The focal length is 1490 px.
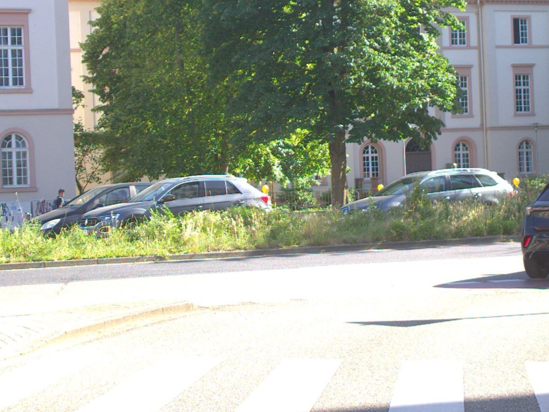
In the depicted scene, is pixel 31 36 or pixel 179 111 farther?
pixel 31 36

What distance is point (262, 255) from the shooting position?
2832cm

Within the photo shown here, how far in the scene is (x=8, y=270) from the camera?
2606cm

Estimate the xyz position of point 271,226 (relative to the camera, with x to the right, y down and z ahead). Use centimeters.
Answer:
(-6, 40, 2924)

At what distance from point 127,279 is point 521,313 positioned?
8.26m

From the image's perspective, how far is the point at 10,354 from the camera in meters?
12.9

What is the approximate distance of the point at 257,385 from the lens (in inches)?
444

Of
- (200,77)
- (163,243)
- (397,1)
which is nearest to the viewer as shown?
(163,243)

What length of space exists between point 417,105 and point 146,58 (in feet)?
70.2

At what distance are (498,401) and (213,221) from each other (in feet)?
61.0

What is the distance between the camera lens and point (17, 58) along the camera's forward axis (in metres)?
57.6

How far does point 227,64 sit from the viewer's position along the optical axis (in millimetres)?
55342

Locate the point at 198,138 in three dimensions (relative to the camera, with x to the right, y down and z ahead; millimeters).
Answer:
(-3028, -2691, 59488)

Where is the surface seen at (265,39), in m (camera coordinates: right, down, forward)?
(-0.34, -6.02, 54.25)

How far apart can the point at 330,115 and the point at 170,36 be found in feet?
26.2

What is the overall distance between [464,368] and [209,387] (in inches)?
95.6

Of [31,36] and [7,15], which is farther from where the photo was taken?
[31,36]

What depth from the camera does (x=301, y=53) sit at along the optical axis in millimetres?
50694

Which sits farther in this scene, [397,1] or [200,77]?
[200,77]

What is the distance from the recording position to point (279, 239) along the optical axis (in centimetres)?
2901

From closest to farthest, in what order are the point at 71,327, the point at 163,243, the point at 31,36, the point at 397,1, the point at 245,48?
the point at 71,327 < the point at 163,243 < the point at 397,1 < the point at 245,48 < the point at 31,36

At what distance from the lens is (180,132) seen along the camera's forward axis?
5751cm

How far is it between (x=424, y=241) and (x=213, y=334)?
52.1 ft
